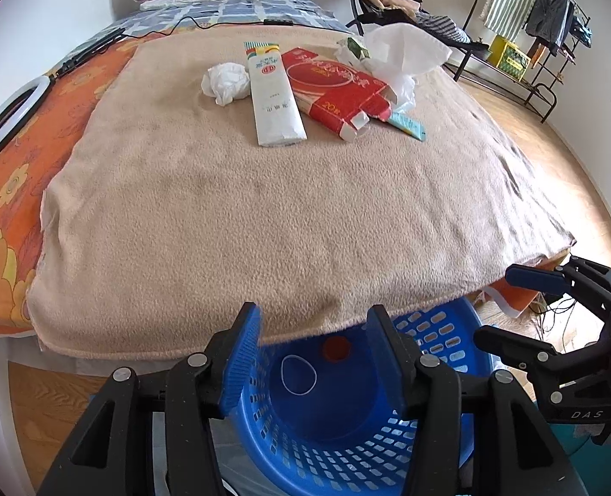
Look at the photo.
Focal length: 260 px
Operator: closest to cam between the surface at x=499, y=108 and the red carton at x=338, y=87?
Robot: the red carton at x=338, y=87
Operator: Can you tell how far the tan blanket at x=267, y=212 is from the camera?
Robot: about 17.9 cm
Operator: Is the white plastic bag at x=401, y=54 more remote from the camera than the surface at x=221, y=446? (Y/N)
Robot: N
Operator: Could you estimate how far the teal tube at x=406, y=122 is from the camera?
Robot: about 26.1 cm
